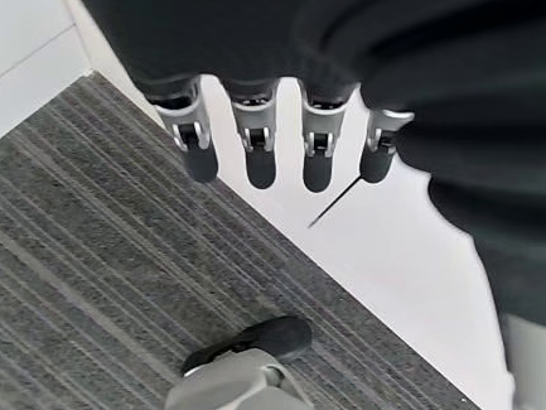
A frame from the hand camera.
Q: Estimate how far from the lens point (270, 210) is. In m, please. Return JSON.
A: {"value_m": 0.623}
Q: Is point (493, 169) at a shallower depth than point (406, 396)? Return JSON.
A: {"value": true}
Q: If I'm looking through this camera, how far away is point (13, 307), in m? Return JSON.
A: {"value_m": 0.575}
Q: In this picture, how far from the camera is point (230, 38), in m? Return JSON.
A: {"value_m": 0.078}
Q: Depth to point (494, 281), please. In m, please. Return JSON.
A: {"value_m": 0.071}
